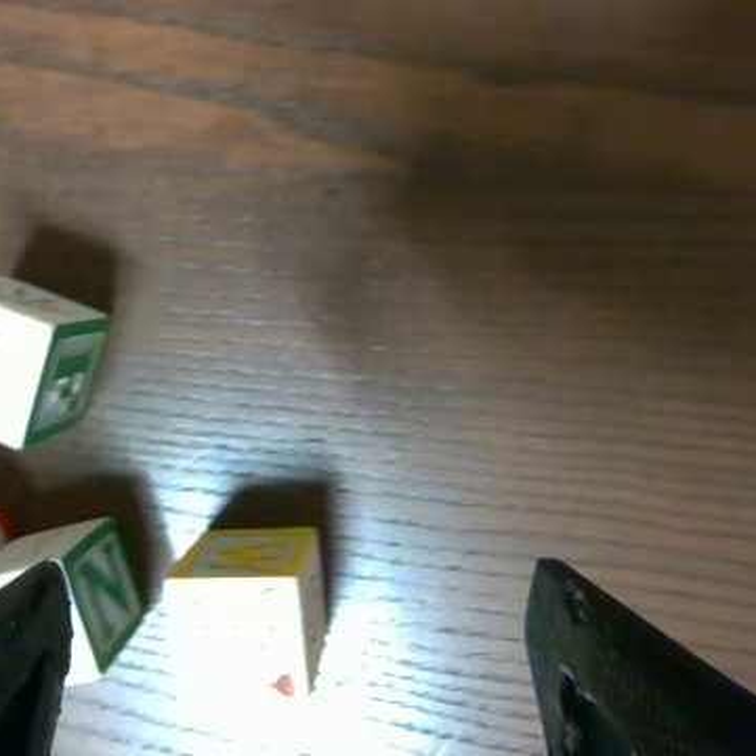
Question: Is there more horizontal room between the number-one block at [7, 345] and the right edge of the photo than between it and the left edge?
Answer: yes

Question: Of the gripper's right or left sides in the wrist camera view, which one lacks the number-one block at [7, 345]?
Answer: right

